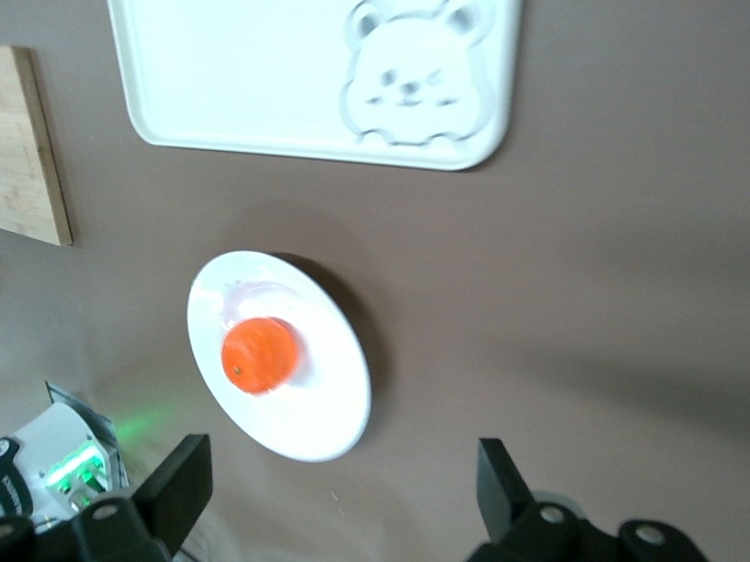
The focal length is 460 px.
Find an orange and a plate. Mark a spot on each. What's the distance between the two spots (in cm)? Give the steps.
Orange: pixel (259, 355), depth ≈ 41.8 cm
Plate: pixel (329, 405), depth ≈ 44.5 cm
Offset across the image ≈ 8.2 cm
Depth offset = 44.5 − 41.8 = 2.7 cm
Straight-line distance = √(offset across the image² + depth offset²) = √(8.2² + 2.7²) = 8.6 cm
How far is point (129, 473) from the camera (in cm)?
76.1
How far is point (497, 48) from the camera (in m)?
0.288
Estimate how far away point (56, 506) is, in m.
0.704
